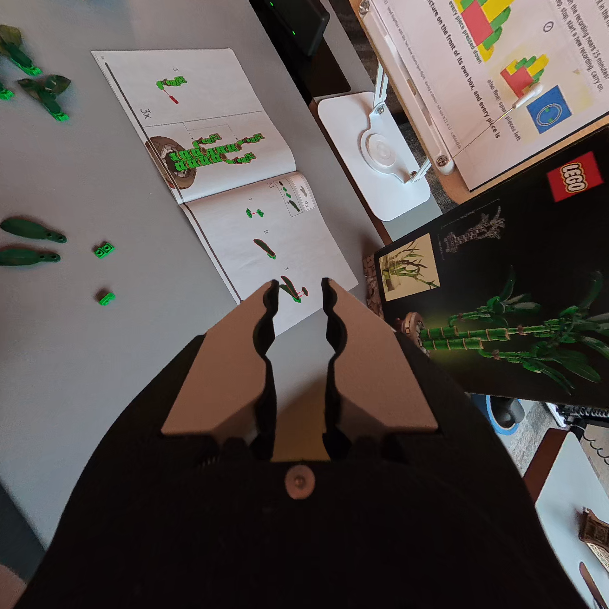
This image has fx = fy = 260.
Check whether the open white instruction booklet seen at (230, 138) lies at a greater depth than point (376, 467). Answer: Yes
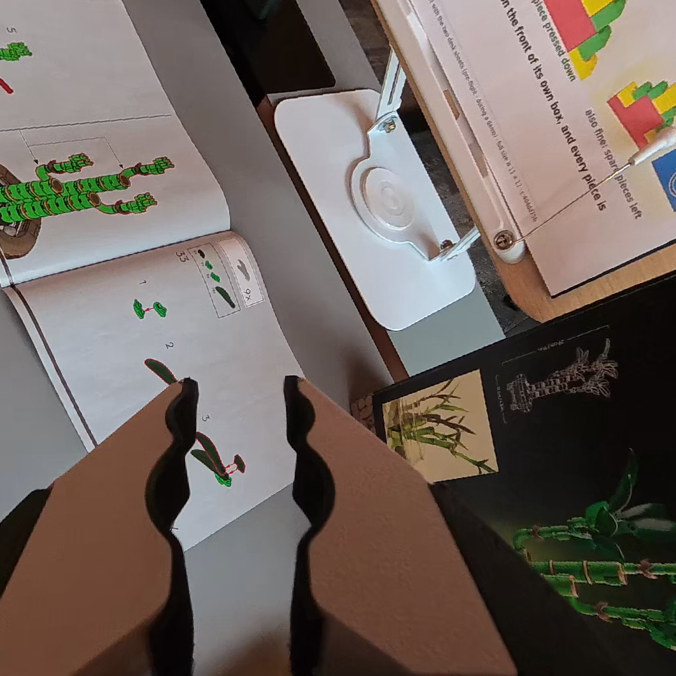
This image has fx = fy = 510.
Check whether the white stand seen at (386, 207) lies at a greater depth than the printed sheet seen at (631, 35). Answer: Yes
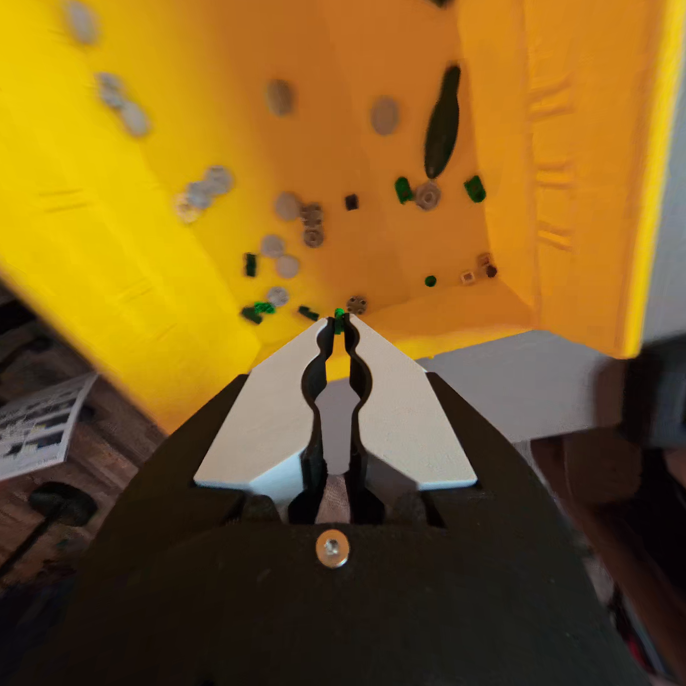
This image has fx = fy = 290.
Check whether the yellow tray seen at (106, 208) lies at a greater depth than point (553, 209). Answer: Yes
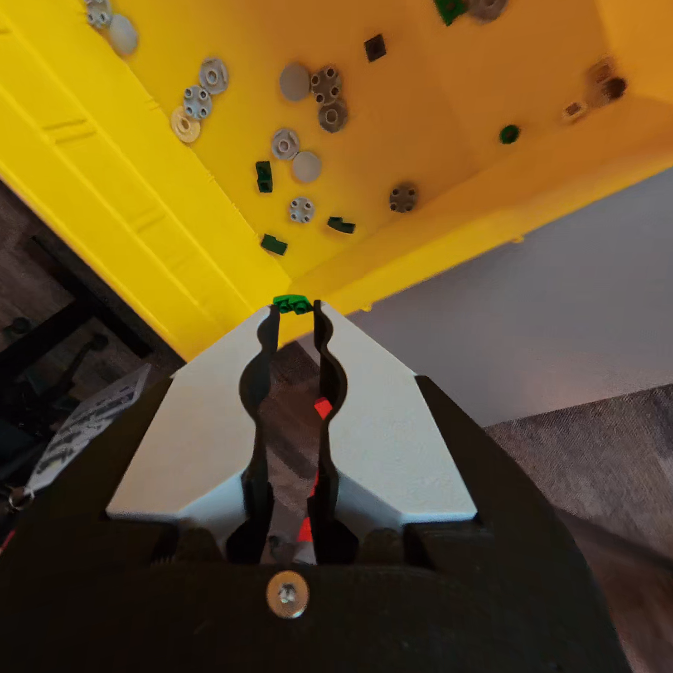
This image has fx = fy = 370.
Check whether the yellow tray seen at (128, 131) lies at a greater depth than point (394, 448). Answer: Yes
